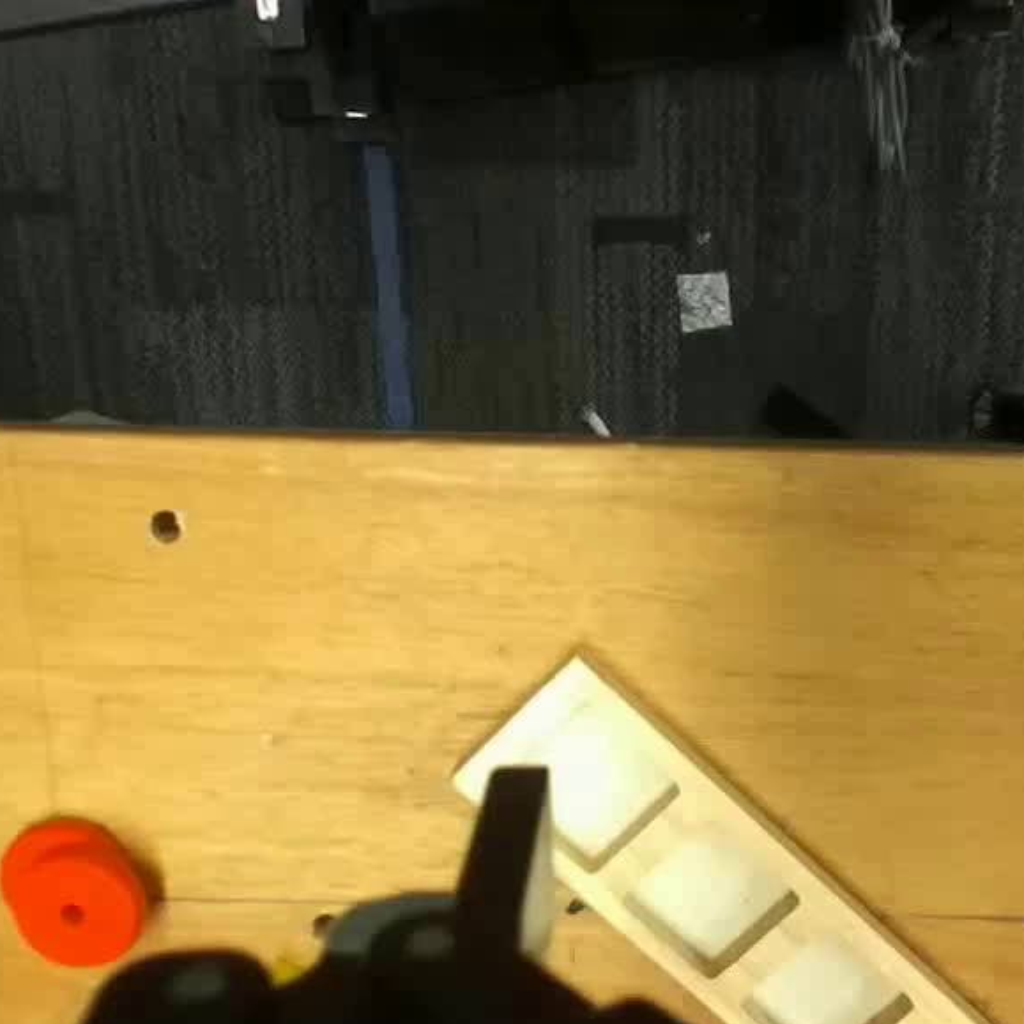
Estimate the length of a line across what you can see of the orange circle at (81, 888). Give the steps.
Actual size ~ 3.9 cm
Endpoints: (14, 923), (129, 865)
Size in the image = sqrt((129 - 14)**2 + (923 - 865)**2) = 129 px
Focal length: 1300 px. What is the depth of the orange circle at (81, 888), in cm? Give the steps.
Depth = focal length * actual size / size in the image = 1300 * 3.9 / 129 = 39.3 cm
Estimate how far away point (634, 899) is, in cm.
38.9
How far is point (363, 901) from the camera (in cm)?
39.9
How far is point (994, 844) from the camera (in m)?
0.392
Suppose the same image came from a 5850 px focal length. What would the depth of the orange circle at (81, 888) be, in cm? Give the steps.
Depth = focal length * actual size / size in the image = 5850 * 3.9 / 129 = 176.9 cm
